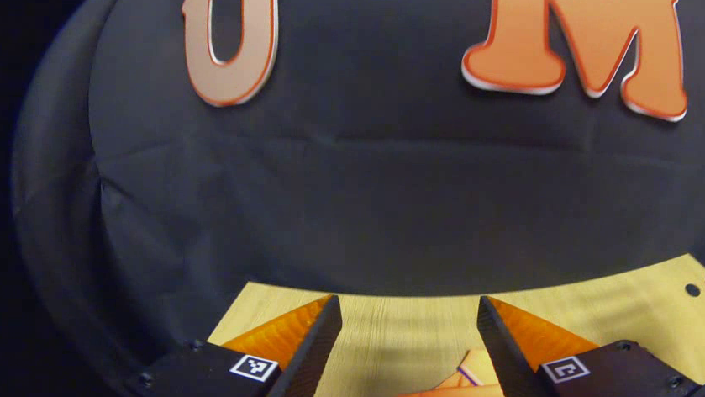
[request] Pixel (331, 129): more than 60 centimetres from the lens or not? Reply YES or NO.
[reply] NO
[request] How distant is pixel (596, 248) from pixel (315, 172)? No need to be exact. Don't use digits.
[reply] forty-six centimetres
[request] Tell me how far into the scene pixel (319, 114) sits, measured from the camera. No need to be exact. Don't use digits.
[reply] twenty-nine centimetres
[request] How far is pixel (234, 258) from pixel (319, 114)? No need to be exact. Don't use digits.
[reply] thirty-four centimetres
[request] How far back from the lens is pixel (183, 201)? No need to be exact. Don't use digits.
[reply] forty-two centimetres
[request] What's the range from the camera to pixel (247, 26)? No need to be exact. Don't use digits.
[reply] twenty-five centimetres
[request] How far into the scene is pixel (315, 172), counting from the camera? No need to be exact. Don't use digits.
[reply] thirty-three centimetres
